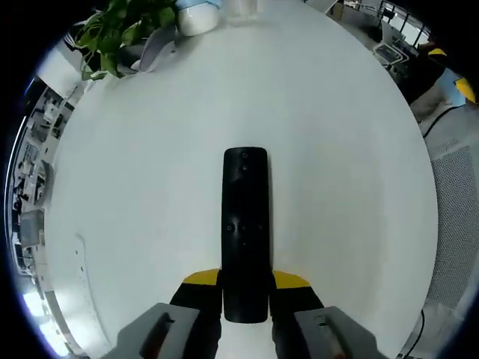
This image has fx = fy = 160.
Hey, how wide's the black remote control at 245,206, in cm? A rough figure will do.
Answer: 3 cm.
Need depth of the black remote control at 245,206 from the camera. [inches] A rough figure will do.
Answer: 5 in.
